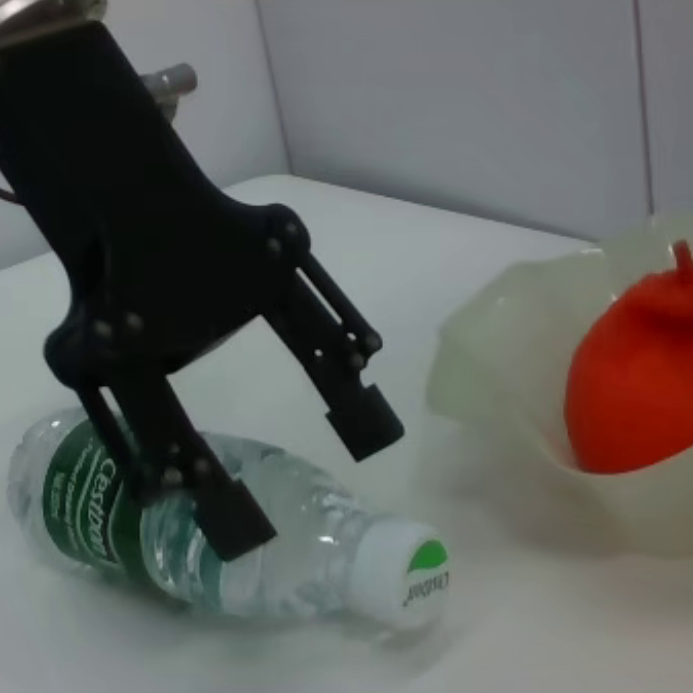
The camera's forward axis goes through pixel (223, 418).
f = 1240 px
Q: camera frame is x forward, y left, z up. where is the bottle, in millimetres?
A: (385, -36, -43)
